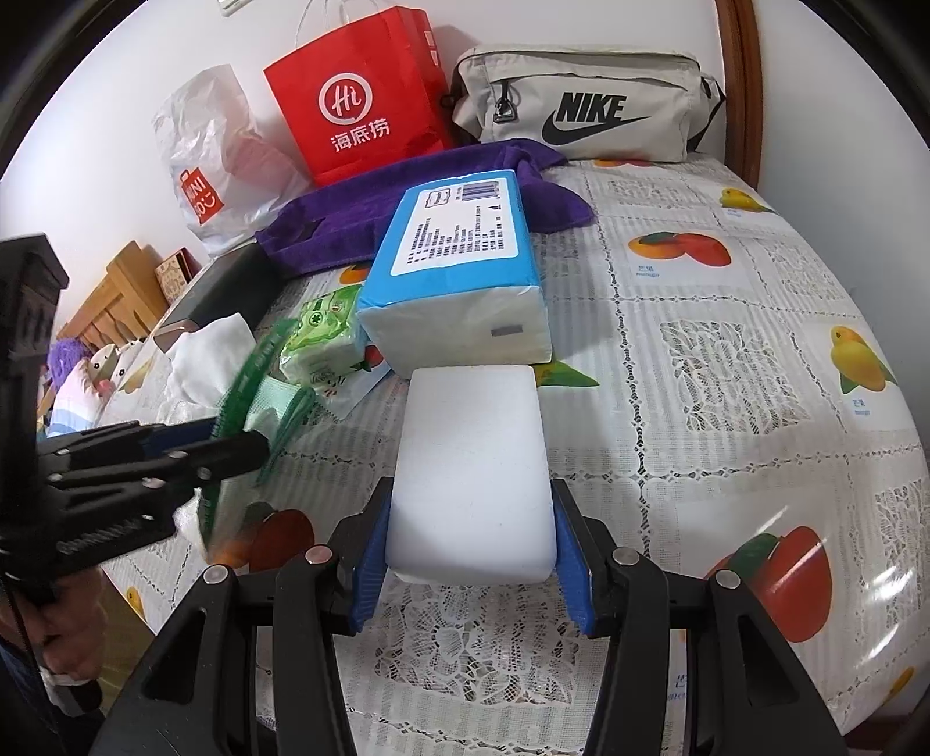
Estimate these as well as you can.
> If paint floods the photo upward from the bottom, does the blue-and-white package stay clear of it longer than the white sponge block at pixel (472, 518)?
yes
> For which would a laser rangefinder at the camera measure a shorter light flight time: the white sponge block at pixel (472, 518) or the blue-and-white package?
the white sponge block
